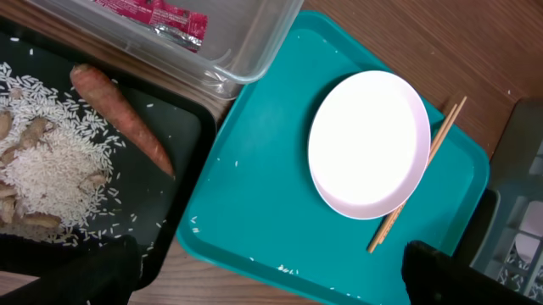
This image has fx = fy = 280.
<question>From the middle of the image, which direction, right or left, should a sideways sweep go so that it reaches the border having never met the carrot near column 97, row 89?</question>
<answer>right</answer>
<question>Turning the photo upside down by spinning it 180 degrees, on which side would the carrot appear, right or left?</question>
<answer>right</answer>
